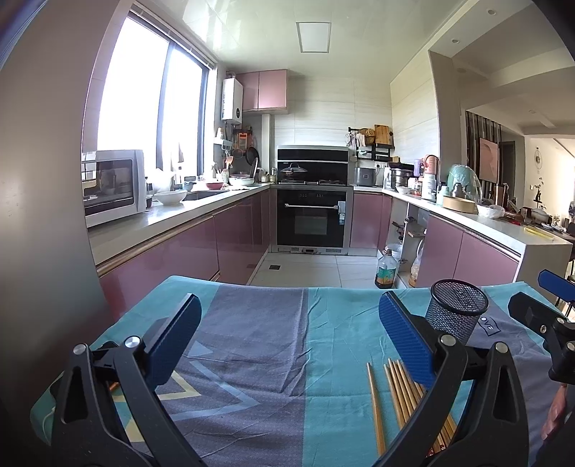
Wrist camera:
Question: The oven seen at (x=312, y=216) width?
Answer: I'd put it at 87.6 centimeters.

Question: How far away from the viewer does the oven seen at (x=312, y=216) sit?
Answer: Close to 242.2 centimeters.

